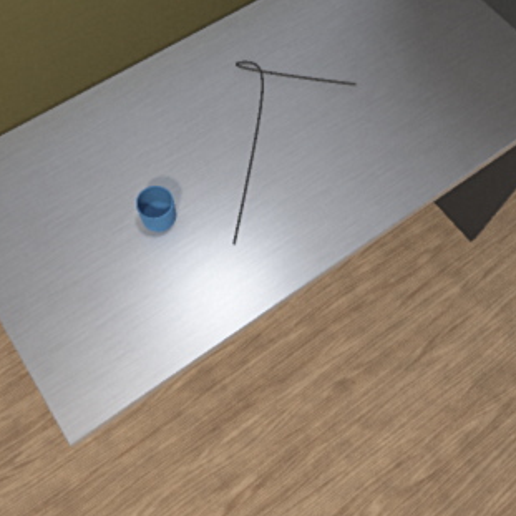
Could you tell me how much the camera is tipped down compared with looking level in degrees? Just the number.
68
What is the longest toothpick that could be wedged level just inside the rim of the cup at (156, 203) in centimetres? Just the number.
5.8
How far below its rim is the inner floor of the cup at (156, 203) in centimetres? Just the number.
4.9
